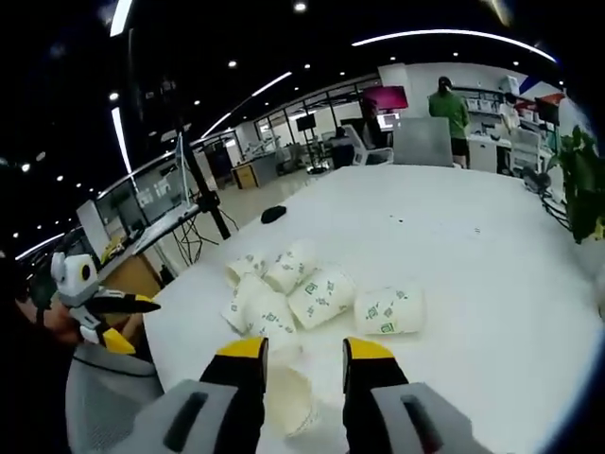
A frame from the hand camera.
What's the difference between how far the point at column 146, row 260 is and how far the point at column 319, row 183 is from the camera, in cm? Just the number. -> 61.6
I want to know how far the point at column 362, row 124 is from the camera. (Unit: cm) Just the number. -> 181.8
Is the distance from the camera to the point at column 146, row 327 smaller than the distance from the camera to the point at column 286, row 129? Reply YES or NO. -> YES.
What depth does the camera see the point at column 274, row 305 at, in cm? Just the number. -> 25.0
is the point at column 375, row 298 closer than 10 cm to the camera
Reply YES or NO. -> NO.
